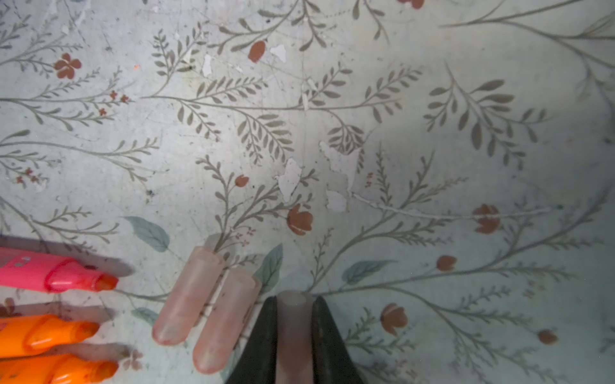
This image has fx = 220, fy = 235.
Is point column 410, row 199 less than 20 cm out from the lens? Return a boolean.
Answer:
True
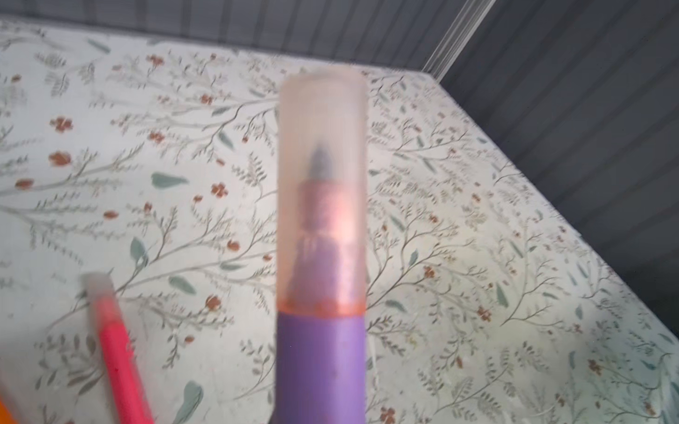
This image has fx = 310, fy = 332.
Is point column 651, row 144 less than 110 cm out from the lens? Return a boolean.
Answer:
True
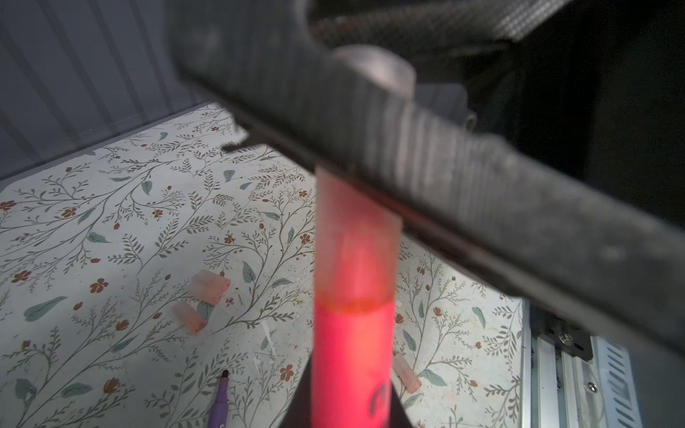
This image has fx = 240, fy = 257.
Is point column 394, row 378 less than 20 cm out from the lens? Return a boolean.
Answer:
False
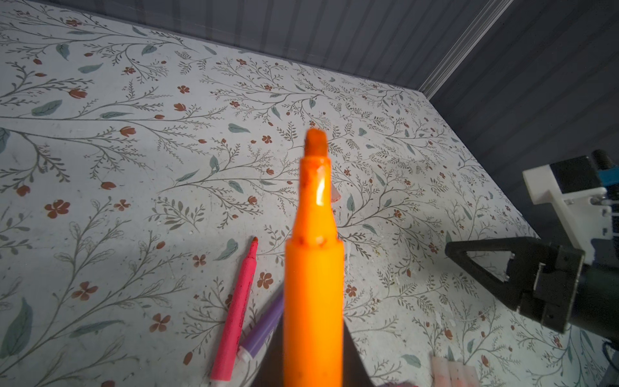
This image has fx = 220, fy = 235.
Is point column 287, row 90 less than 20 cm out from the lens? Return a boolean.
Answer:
False
